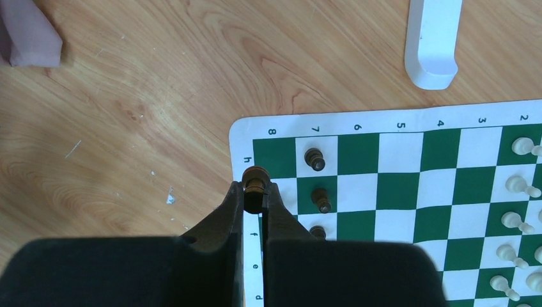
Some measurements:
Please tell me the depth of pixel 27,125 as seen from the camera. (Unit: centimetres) roughly 23.4 centimetres
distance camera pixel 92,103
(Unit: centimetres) roughly 23.1 centimetres
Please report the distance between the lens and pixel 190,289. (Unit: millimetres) roughly 41 millimetres
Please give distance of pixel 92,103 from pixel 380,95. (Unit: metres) roughly 0.245 metres
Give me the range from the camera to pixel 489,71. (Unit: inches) roughly 9.1 inches
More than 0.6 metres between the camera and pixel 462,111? no
